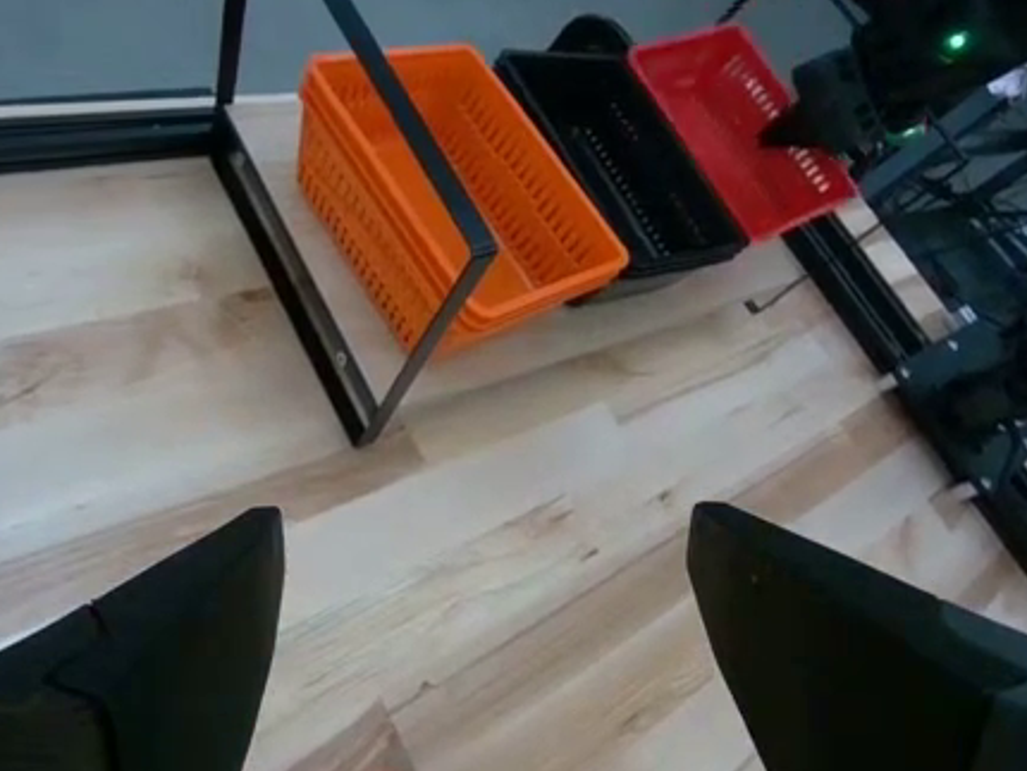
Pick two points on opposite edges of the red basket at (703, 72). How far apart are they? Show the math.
Actual size ≈ 15.5 cm
Opposite edges: (681, 38), (807, 218)
Size in pixels = √((807 − 681)² + (218 − 38)²) = 220 px
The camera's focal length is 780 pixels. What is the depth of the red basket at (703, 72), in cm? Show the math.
Depth = focal length × actual size / size in pixels = 780 × 15.5 / 220 = 55.0 cm
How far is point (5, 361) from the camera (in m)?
0.35
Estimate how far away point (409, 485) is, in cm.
41.6
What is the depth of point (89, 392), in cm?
36.3
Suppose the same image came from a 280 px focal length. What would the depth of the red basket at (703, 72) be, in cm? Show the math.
Depth = focal length × actual size / size in pixels = 280 × 15.5 / 220 = 19.7 cm
